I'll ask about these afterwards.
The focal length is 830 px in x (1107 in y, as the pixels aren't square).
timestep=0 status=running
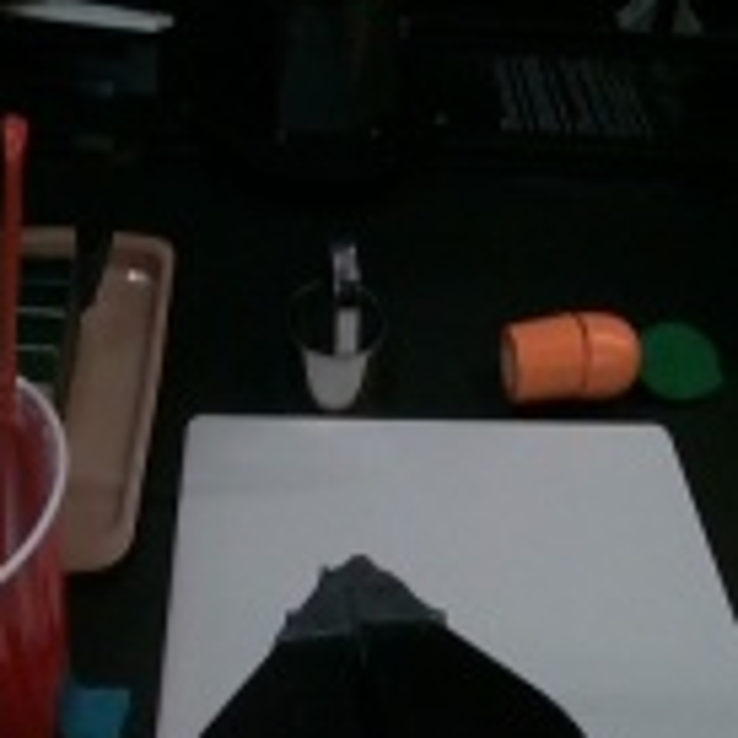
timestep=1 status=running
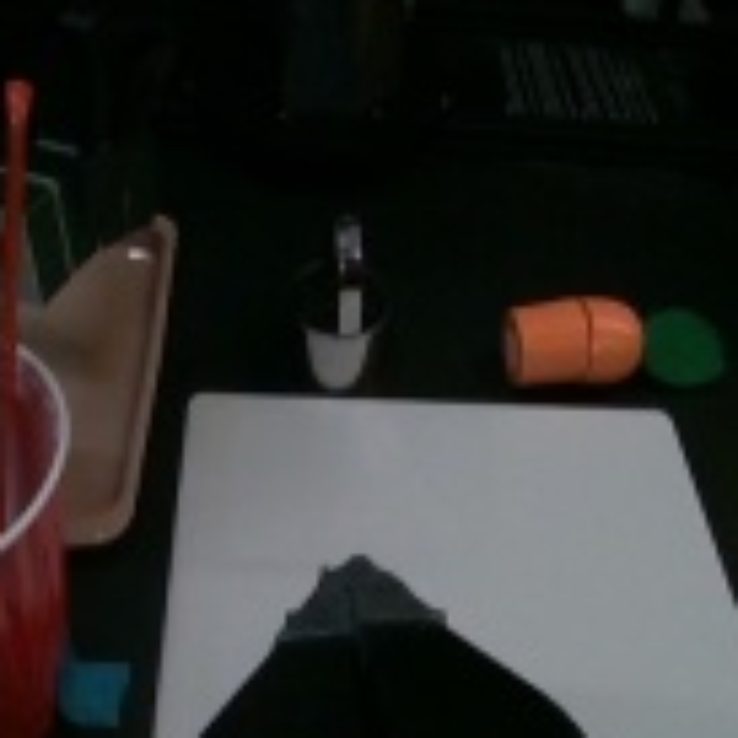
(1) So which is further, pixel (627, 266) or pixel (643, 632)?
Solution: Pixel (627, 266).
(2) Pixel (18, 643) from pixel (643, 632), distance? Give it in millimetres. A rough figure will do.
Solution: 264 mm.
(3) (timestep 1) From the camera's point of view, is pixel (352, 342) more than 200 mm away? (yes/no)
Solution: Yes.
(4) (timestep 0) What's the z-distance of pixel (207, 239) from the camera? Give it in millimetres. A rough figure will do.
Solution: 540 mm.
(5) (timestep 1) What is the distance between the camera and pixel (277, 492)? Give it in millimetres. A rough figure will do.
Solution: 403 mm.
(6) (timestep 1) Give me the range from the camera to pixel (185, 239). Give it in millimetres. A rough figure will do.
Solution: 523 mm.
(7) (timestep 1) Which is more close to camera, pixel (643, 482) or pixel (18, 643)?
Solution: Pixel (18, 643).
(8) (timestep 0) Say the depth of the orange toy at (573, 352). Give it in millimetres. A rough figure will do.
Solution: 447 mm.
